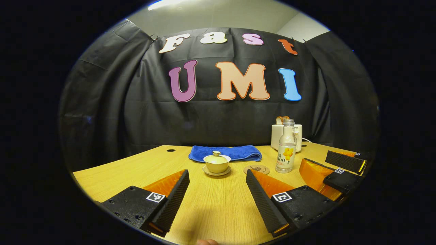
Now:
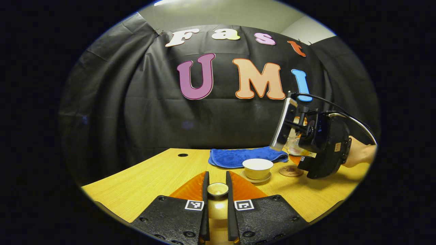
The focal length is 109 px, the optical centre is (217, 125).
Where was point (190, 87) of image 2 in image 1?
[179, 90]
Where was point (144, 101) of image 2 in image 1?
[141, 104]
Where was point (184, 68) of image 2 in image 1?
[174, 73]
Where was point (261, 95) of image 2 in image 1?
[242, 96]
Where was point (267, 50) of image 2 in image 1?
[254, 50]
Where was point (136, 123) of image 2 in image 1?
[134, 123]
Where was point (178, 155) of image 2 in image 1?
[167, 150]
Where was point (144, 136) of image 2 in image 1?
[141, 134]
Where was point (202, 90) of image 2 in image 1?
[188, 93]
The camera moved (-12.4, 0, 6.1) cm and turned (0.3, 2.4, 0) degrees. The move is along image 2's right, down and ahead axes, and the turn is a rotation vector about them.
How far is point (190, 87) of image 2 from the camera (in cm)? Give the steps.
In image 1: (179, 90)
Lens distortion: too large to triangulate
Depth ≈ 59.8 cm
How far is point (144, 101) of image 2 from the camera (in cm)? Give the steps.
In image 1: (141, 104)
Lens distortion: too large to triangulate
Depth ≈ 56.4 cm
